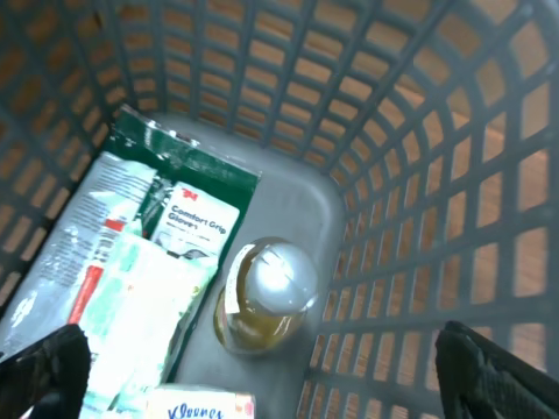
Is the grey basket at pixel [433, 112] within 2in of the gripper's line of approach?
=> no
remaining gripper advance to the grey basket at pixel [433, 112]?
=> 165mm
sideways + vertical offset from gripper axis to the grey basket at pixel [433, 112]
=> right: 105mm, up: 25mm
